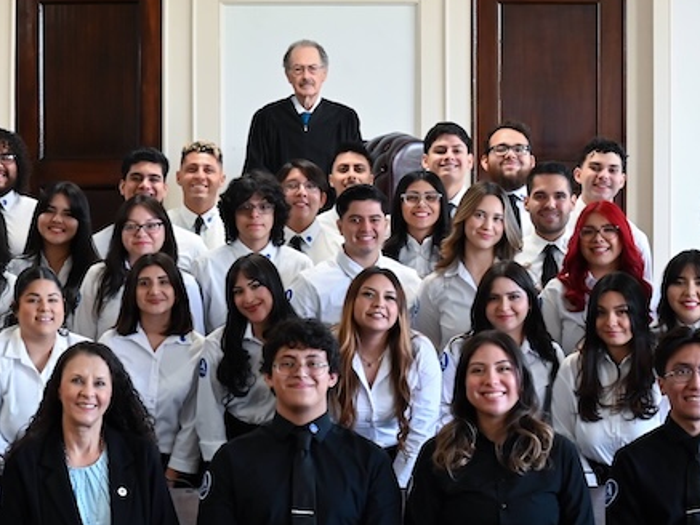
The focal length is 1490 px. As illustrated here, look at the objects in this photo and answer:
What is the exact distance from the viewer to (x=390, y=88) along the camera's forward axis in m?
7.88

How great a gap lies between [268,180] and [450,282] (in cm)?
77

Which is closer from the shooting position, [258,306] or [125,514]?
[125,514]

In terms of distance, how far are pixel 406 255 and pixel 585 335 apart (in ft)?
3.62

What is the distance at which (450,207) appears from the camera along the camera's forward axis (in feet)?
18.4

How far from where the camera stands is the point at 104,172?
777 cm

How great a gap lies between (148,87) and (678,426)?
4532 mm

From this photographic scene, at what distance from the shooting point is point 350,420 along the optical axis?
4288 millimetres

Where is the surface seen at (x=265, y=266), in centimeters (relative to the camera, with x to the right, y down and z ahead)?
(-26, 1, 451)

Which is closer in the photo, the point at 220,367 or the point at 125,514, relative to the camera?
the point at 125,514

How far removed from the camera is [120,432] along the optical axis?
12.8 ft

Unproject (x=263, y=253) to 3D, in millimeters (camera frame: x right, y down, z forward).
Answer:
(-299, -31, 5136)

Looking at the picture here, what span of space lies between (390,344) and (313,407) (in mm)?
570

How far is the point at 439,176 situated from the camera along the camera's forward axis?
228 inches

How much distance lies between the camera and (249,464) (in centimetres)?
383

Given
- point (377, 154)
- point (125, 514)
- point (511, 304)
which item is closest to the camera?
point (125, 514)

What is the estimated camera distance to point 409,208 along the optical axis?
532cm

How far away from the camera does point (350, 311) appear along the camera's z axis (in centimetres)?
436

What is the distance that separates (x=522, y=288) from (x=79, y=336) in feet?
4.78

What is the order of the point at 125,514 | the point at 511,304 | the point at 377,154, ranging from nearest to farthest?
the point at 125,514
the point at 511,304
the point at 377,154

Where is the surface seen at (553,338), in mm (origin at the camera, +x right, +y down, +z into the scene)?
(656, 245, 4879)

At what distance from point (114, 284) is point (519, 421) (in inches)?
67.7

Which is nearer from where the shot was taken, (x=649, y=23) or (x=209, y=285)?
(x=209, y=285)
